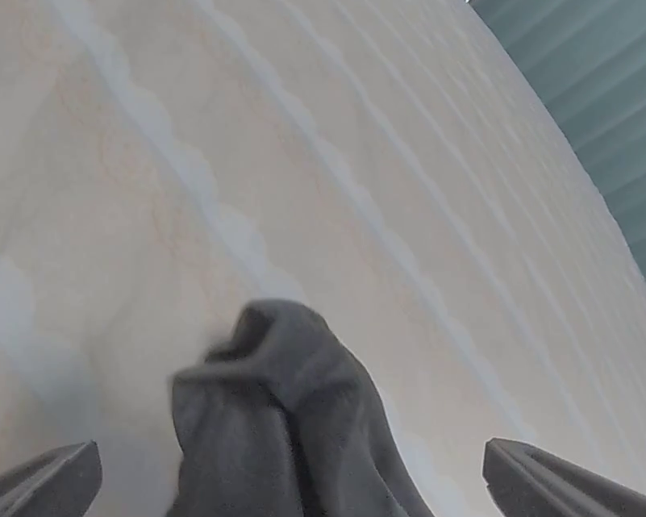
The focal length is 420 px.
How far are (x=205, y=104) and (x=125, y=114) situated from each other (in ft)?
0.120

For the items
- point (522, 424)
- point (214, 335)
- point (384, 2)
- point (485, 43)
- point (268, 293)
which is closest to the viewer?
point (214, 335)

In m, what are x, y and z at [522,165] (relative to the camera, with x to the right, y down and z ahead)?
(0.232, -0.106, 0.457)

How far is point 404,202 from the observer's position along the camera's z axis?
230 mm

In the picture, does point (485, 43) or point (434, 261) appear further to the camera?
point (485, 43)

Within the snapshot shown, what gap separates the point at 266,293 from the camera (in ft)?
0.464

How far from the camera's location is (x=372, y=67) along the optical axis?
284 millimetres

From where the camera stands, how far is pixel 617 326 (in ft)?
1.657

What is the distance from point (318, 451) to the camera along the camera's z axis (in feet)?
0.416

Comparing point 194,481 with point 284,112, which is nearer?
point 194,481

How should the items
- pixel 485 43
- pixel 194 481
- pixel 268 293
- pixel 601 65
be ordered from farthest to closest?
pixel 601 65 → pixel 485 43 → pixel 268 293 → pixel 194 481

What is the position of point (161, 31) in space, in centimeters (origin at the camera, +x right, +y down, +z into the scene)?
(-6.8, -9.8, 15.8)

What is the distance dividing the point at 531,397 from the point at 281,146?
215mm

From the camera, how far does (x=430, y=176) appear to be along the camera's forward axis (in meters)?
0.267

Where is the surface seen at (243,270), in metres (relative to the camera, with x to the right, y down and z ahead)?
(-0.027, 0.004, 0.139)

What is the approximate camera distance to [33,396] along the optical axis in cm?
8.2

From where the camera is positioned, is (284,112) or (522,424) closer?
(284,112)

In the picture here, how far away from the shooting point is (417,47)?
386 millimetres

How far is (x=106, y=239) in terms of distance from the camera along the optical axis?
11.0cm

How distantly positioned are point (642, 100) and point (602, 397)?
1.163 metres

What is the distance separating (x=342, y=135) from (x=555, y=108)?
1290 millimetres

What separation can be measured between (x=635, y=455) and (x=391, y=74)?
1.534ft

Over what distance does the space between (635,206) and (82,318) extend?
5.192 ft
